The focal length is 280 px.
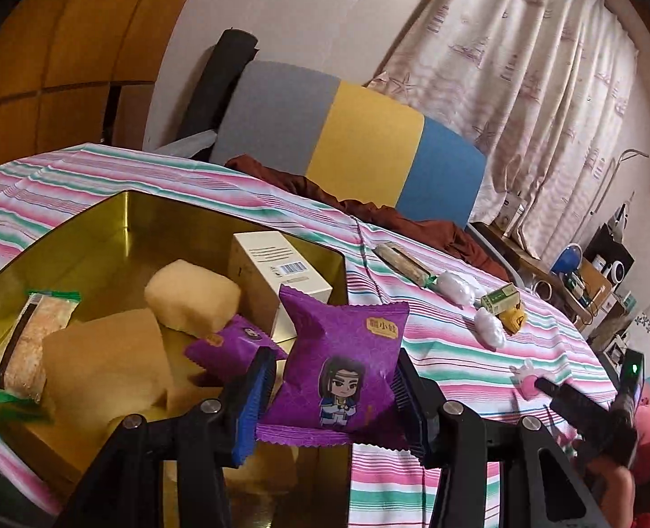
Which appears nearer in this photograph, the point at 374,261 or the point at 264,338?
the point at 264,338

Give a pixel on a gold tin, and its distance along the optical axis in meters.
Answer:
[108, 236], 0.246 meters

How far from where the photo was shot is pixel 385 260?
434mm

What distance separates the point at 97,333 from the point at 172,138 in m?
1.40

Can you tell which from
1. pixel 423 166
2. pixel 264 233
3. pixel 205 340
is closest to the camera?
pixel 205 340

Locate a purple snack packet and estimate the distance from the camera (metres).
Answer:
[344,362], 0.091 metres

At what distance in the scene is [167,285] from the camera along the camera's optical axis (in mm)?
186

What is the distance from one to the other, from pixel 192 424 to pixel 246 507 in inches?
3.79

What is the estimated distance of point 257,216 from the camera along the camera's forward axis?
1.324ft

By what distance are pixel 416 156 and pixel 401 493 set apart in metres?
1.11

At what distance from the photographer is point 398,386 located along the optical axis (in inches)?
3.63

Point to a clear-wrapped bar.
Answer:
(36, 330)

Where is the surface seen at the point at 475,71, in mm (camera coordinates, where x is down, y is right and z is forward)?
(-961, 722, 955)

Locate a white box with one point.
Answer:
(279, 276)

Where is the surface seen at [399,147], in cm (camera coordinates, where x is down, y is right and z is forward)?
(-46.3, 29.2, 99.7)

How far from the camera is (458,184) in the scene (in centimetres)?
108.8

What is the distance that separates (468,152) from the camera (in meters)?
1.06

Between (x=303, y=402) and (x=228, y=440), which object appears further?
(x=303, y=402)

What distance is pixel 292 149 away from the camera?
961 mm

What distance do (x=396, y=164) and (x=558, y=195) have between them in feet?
3.69

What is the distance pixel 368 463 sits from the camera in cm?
15.1
